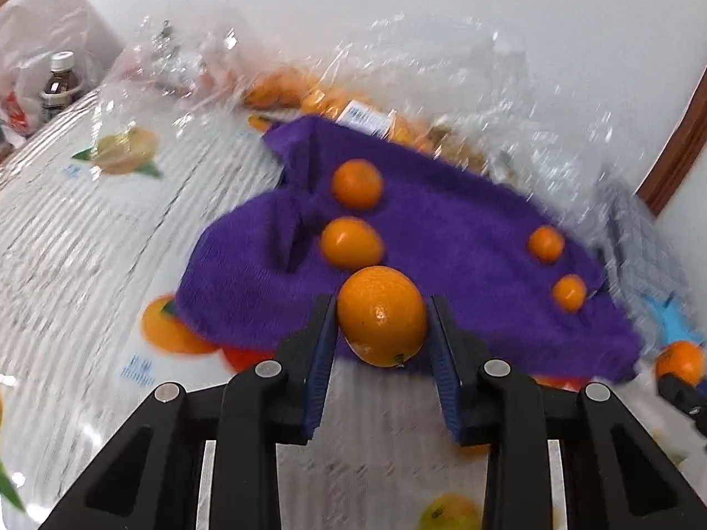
(1) How wide is the big orange at (357, 183), so I know how far to open the claw?
a: 0.028 m
b: 0.014 m
c: 0.041 m
d: 0.020 m
Solution: c
(2) How wide is the round orange at (381, 311), so I know how far to open the claw?
a: 0.080 m
b: 0.049 m
c: 0.030 m
d: 0.018 m
Solution: c
(3) Given the round orange at (381, 311) and the purple towel at (455, 231), return the one closer to the camera.
a: the purple towel
b: the round orange
Solution: b
(4) Not the pixel distance, the real one: how far is the big orange at (357, 183) from the round orange at (381, 311)?
a: 0.311 m
b: 0.162 m
Solution: b
